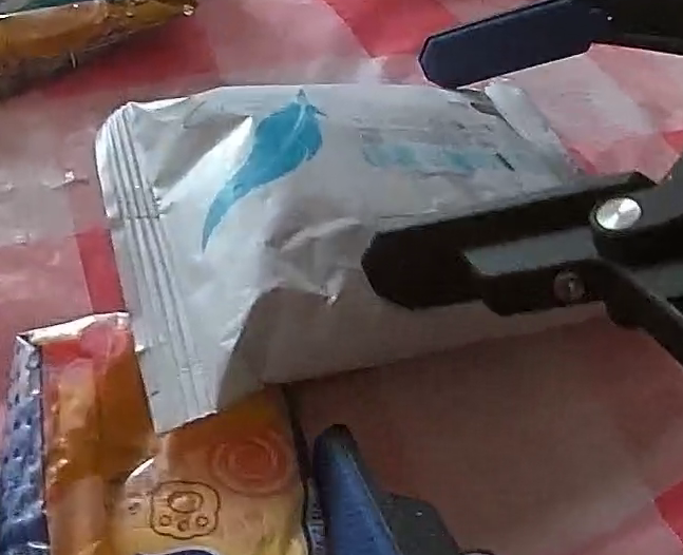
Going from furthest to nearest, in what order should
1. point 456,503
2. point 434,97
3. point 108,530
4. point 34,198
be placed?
point 434,97 → point 34,198 → point 456,503 → point 108,530

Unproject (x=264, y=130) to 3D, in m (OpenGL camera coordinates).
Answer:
(-0.016, 0.032, -0.140)

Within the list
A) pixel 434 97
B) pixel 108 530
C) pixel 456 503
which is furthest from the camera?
pixel 434 97

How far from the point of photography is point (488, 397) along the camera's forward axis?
0.147 metres

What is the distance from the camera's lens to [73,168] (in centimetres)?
16.1

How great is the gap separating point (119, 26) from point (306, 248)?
4.51 inches

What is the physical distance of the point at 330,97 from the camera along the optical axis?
156 mm

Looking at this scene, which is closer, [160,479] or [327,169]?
[160,479]

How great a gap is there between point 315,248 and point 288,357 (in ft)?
0.069

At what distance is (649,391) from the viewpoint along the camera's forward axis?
0.159 meters

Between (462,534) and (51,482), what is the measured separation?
0.268 feet

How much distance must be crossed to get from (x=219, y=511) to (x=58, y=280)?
0.227 ft

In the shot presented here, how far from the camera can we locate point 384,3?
25.2cm

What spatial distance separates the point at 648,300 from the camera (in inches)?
3.28

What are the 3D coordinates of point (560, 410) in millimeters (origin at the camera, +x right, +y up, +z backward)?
(55, -31, -150)

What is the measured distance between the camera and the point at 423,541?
8.8cm

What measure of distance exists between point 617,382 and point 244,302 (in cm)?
10.4

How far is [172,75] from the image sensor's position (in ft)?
0.637

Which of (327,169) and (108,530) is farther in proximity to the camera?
(327,169)

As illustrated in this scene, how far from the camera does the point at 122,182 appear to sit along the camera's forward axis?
0.136 m

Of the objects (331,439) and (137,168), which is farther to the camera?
(137,168)

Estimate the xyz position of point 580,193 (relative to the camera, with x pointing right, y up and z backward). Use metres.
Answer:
(0.039, 0.013, -0.098)

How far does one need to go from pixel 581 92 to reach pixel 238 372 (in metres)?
0.199
